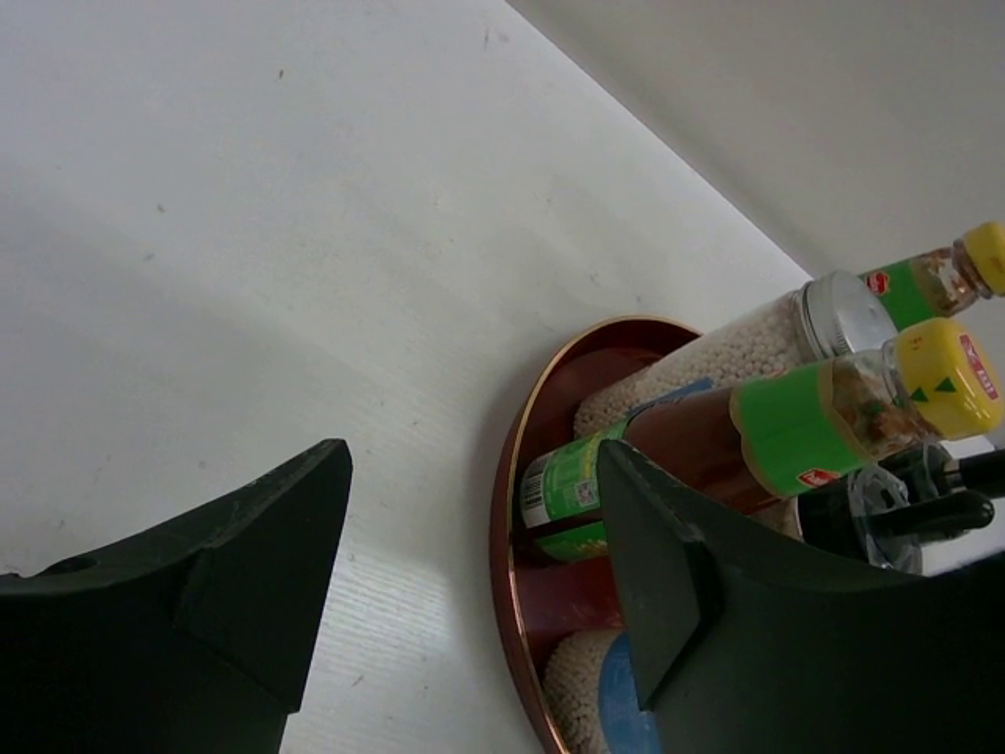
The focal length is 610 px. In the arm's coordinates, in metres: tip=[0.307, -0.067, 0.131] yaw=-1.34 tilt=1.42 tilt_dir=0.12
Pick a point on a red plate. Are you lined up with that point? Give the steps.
Red plate: pixel (550, 603)
Going straight down, the gripper lands at: (298, 550)
Error right in the picture ≈ 0.121 m
Error up in the picture ≈ -0.008 m
Picture right, in the arm's axes = (cos(yaw), sin(yaw)) = (cos(-1.34), sin(-1.34)) = (0.229, -0.973)
Picture up, in the arm's axes = (-sin(yaw), cos(yaw)) = (0.973, 0.229)
Move = error right × picture right + error up × picture up = 0.121 × (0.229, -0.973) + (-0.008) × (0.973, 0.229) = (0.020, -0.120) m
Target = tip + move = (0.307, -0.067) + (0.020, -0.120) = (0.327, -0.187) m
Length of the move = √(0.020² + (-0.120)²) = 0.122 m
Lined up (within 0.02 m)? 0.122 ≥ 0.02, so no
